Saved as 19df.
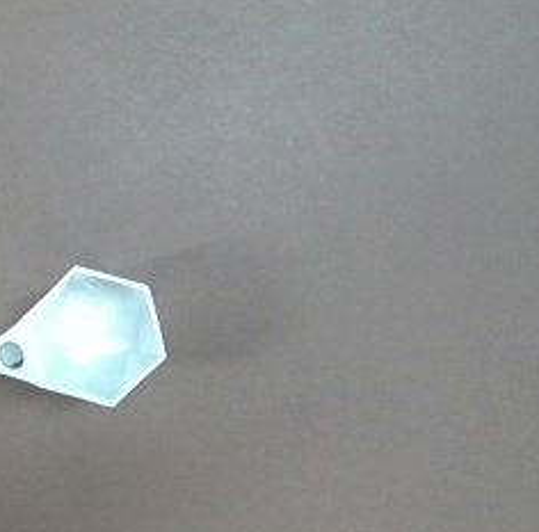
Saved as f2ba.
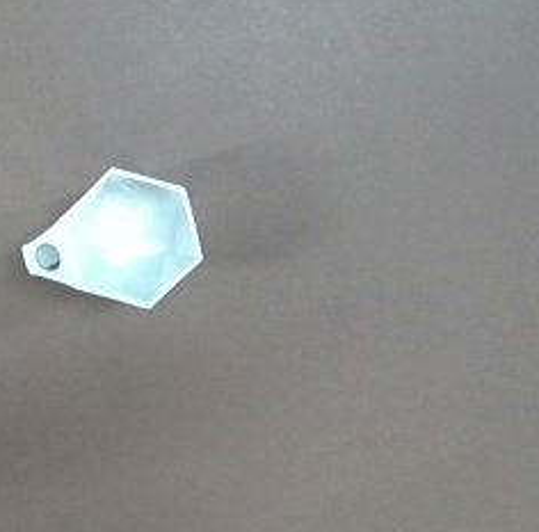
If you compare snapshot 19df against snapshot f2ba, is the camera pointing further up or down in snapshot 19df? up
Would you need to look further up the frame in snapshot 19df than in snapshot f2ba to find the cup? no
